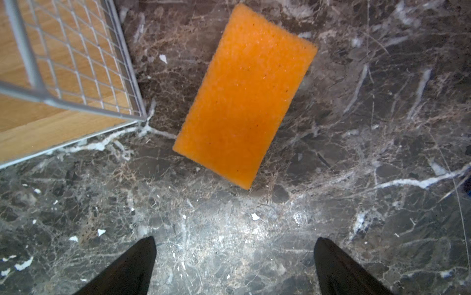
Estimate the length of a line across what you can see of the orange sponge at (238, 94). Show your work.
Real span: about 6.8 cm
Opposite edges: (204, 77), (283, 116)
Span in the image = sqrt((283 - 204)^2 + (116 - 77)^2) = 88 px
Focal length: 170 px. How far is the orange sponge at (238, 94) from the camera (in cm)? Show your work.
Distance from the camera = focal length * real span / span in the image = 170 * 6.8 / 88 = 13.1 cm
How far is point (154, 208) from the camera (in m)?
0.158
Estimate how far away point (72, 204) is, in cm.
15.9
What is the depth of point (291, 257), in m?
0.158
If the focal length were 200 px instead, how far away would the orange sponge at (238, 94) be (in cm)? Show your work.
Distance from the camera = focal length * real span / span in the image = 200 * 6.8 / 88 = 15.5 cm
